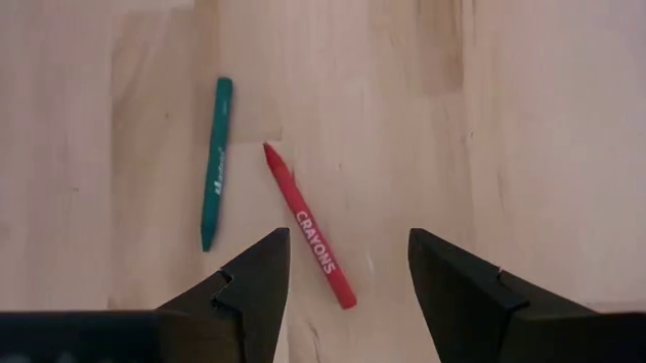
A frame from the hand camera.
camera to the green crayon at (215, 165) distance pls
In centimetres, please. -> Somewhere near 16.6 cm.
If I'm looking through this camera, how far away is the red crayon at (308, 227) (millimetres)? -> It's about 159 mm away.
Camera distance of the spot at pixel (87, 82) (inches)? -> That's 7.0 in.
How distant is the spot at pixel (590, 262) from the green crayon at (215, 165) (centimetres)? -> Roughly 18.5 cm in a straight line.
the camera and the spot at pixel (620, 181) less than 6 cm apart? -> No
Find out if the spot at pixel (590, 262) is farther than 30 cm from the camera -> No
